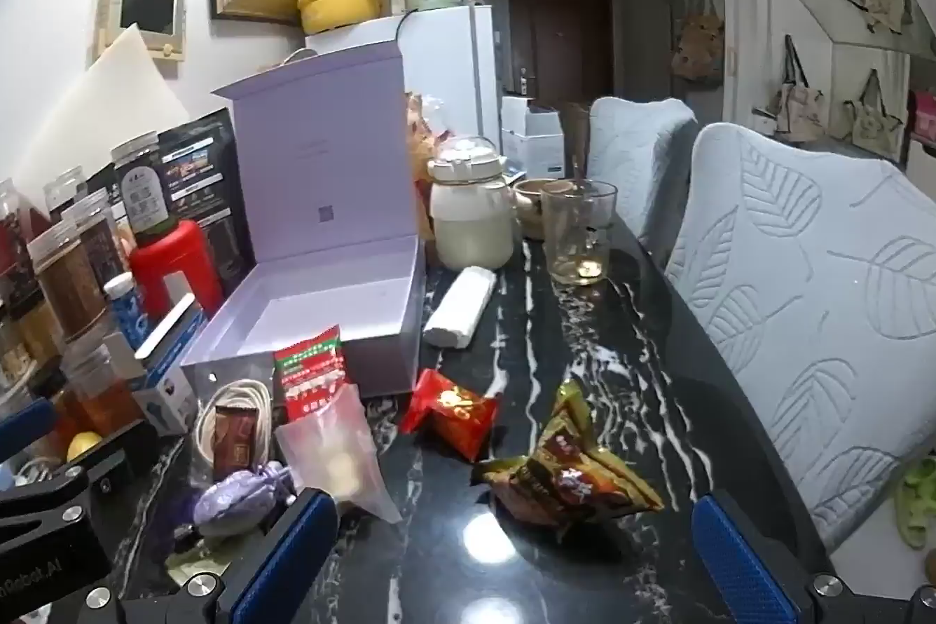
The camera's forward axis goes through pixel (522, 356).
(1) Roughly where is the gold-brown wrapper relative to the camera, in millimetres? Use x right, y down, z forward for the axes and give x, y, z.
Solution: (26, 59, 209)
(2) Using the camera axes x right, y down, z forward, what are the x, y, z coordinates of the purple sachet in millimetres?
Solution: (-166, 82, 207)
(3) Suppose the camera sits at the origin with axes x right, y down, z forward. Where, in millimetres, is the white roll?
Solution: (-56, -57, 424)
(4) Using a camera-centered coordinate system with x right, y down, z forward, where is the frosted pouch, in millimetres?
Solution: (-108, 52, 253)
